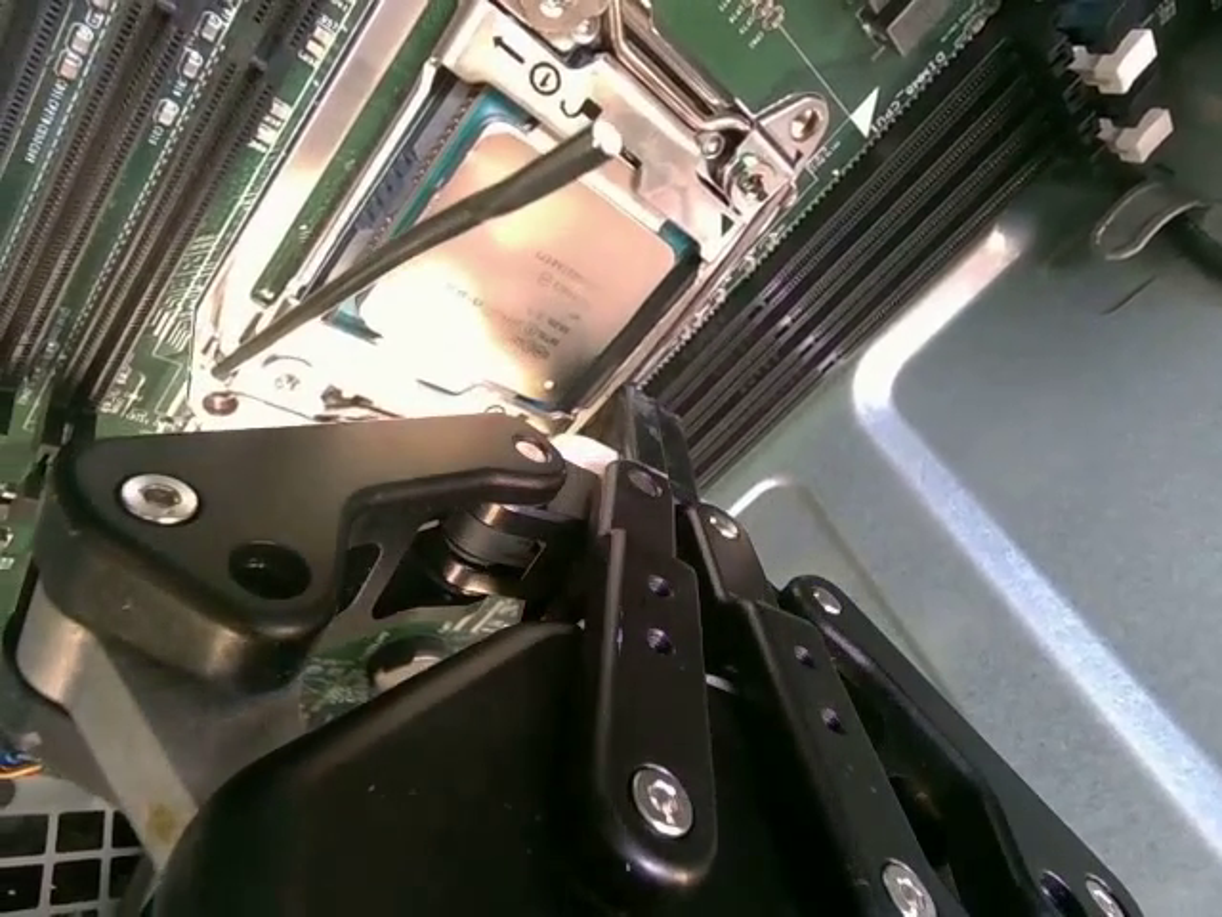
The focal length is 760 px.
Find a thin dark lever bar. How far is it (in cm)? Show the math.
Location: (442, 218)
Edge pixels: (219, 361), (611, 136)
Apparent span = √((611 − 219)² + (361 − 136)²) = 452 px
Physical span ≈ 7.0 cm
Depth = focal length × physical span / apparent span = 760 × 7.0 / 452 = 11.8 cm
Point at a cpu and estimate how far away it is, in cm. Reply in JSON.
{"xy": [506, 266], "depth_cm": 11.8}
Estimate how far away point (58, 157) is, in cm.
9.0
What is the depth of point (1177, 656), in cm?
13.0
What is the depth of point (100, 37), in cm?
8.4
